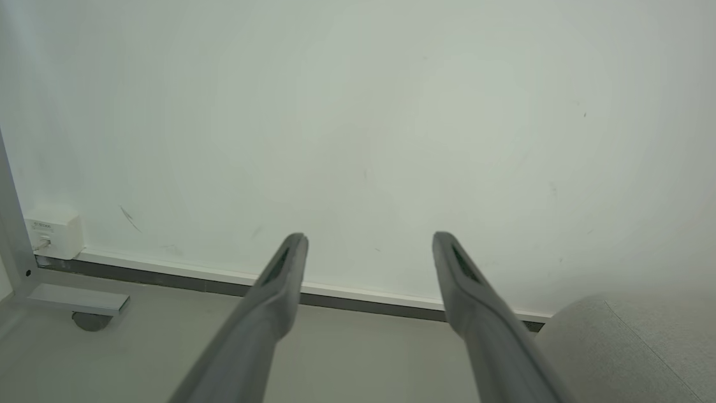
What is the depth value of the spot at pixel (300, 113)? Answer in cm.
58.6 centimetres
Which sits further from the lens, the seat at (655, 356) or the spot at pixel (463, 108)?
The spot at pixel (463, 108)
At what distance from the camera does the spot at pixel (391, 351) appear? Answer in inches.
28.3 inches
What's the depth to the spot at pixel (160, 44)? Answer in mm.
523 millimetres
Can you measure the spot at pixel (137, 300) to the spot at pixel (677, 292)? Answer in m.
1.469 metres
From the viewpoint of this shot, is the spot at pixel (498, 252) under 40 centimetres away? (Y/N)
N
